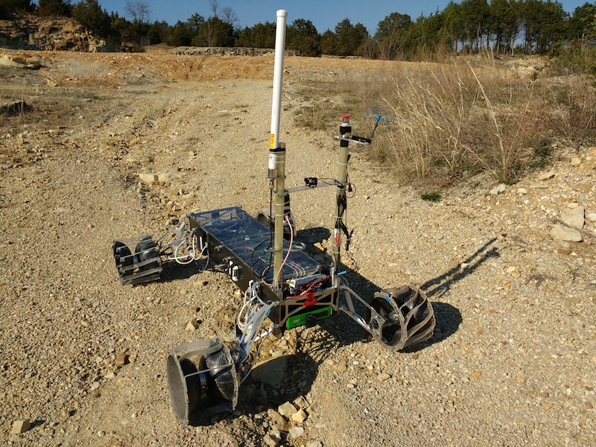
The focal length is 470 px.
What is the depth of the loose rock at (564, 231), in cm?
482.0
